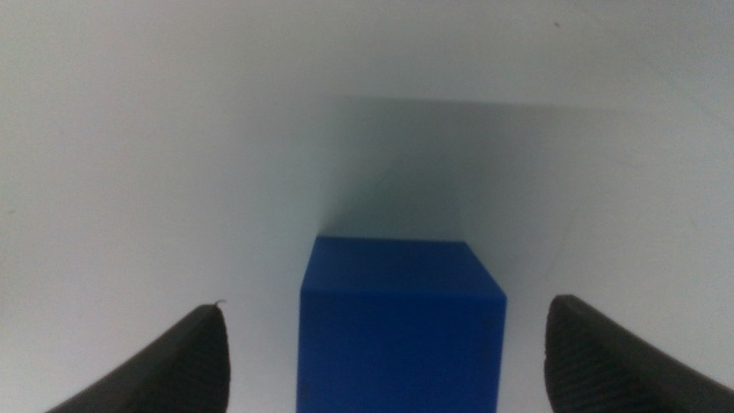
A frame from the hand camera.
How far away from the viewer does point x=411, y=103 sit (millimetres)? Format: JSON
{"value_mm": 168}
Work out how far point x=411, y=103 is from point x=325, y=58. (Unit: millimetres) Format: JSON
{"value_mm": 31}
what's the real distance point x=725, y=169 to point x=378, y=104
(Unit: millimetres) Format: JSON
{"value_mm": 117}
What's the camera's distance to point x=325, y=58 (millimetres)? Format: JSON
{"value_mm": 166}
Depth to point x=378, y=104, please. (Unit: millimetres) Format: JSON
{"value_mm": 168}
